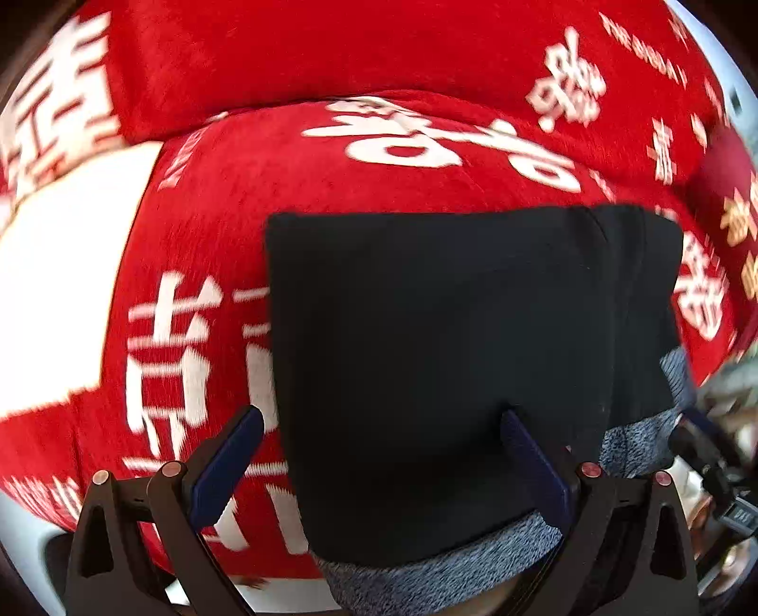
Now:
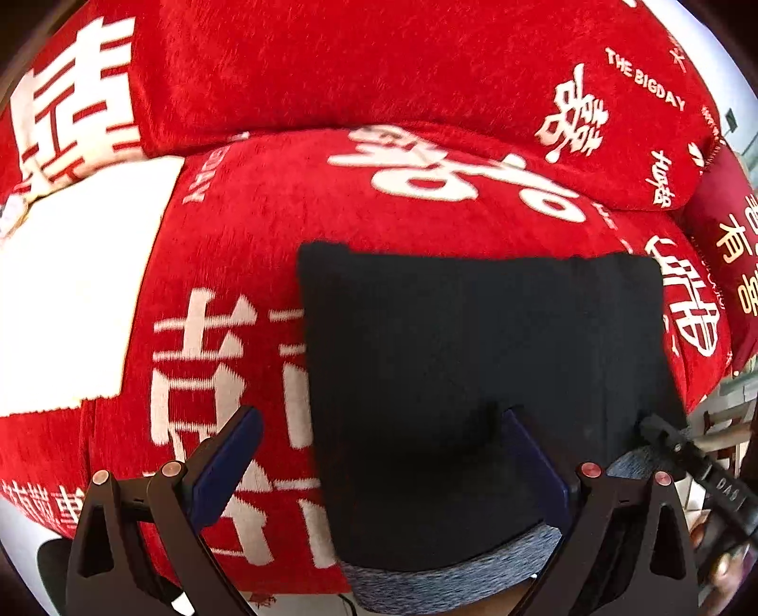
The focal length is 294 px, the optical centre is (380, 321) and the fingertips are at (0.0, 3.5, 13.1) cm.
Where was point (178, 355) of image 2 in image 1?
[149, 341]
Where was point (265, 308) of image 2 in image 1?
[231, 289]
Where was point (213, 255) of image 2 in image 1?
[183, 238]
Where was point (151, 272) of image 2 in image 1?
[127, 260]
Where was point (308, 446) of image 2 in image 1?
[274, 429]
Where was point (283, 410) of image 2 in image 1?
[246, 393]
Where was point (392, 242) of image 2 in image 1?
[364, 211]
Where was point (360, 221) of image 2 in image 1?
[333, 192]
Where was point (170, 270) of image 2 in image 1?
[144, 257]
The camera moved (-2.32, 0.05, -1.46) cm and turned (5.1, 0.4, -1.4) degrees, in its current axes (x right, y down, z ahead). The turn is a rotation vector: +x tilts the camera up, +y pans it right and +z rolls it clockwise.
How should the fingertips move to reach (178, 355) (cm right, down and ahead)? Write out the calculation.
Match in image 1: (149, 341)
Lens distortion: too large to triangulate
Estimated depth ≈ 18.2 cm
Right of the camera ≈ -15.1 cm
Down from the camera ≈ 2.5 cm
Offset = (right, down, depth) - fingertips = (-15.1, 2.5, 18.2) - (0.0, 3.5, 13.1) = (-15.1, -1.0, 5.1) cm
If I closed now, would that point be between the fingertips? no
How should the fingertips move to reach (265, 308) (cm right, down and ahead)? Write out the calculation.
Match in image 1: (231, 289)
Lens distortion: too large to triangulate
Estimated depth ≈ 20.7 cm
Right of the camera ≈ -8.5 cm
Down from the camera ≈ -1.0 cm
Offset = (right, down, depth) - fingertips = (-8.5, -1.0, 20.7) - (0.0, 3.5, 13.1) = (-8.5, -4.5, 7.6) cm
If I closed now, would that point be between the fingertips? no
